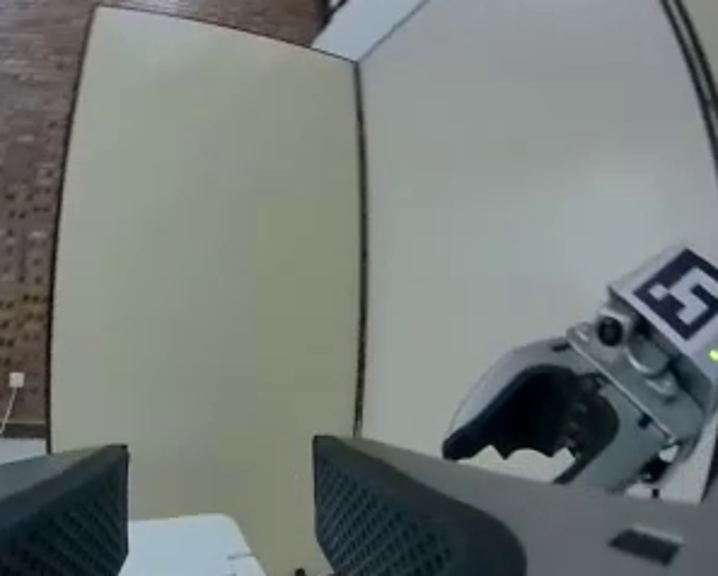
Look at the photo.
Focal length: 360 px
Q: What is the depth separation between the point at <97, 371> and the point at <262, 100>, the farther of the two, in centimeters? No need to be exact. Return JSON.
A: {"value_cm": 26}
Q: Tell me how far it is between the point at <259, 199> and the point at <375, 301>. Give it in centimeters. No need to be exact. Return JSON.
A: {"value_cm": 45}
Q: How far back from the lens is the point at <259, 199>, in centimeters? No need to be exact. Return JSON.
A: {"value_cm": 93}
Q: How far into the scene is the point at <22, 279>, counting from the camera, in centimeters? No need to be exact. Return JSON.
A: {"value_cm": 151}
Q: For this image, determine the depth of the point at <247, 274>. Give it in centimeters. No need to be exact. Return JSON.
A: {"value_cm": 90}
Q: Of the two, the point at <375, 301> and the point at <168, 487>, which one is farther back? Return JSON.
A: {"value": "point at <375, 301>"}
